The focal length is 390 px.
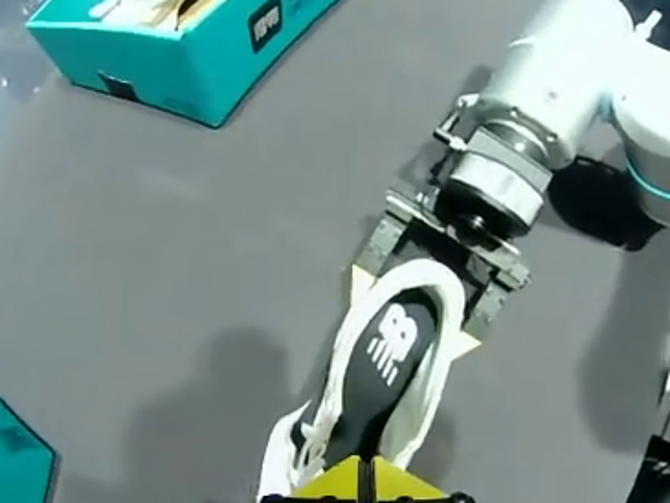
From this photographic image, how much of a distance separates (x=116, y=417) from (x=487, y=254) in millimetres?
374

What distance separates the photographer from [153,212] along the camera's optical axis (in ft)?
1.241

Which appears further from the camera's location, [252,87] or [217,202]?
[252,87]

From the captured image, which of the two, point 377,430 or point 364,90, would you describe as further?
point 364,90

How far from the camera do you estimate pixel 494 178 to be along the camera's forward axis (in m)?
0.223

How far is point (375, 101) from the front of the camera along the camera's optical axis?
419 mm

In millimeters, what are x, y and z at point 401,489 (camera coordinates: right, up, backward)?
(15, -58, -82)

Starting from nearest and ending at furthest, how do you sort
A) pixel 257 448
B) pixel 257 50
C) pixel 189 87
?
pixel 257 448 < pixel 189 87 < pixel 257 50

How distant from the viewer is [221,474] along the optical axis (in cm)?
30.4

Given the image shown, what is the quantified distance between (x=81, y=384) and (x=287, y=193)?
0.956 ft

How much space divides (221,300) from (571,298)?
35.7 centimetres

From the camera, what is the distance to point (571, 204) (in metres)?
0.389

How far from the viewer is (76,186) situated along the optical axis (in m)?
0.389

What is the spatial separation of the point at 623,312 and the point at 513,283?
0.204 m

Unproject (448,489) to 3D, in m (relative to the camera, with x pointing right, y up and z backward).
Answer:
(0.102, -0.218, -0.300)

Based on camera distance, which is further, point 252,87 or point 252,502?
point 252,87

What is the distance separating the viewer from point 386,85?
42.7 centimetres

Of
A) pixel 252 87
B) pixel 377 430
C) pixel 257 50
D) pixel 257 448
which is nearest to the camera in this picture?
pixel 377 430

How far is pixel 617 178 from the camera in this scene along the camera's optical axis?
404 millimetres

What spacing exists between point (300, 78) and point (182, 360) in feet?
1.089

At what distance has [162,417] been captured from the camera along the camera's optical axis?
31.9cm

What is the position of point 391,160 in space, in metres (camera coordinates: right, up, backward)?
(0.057, 0.096, -0.396)

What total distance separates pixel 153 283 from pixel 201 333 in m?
0.073
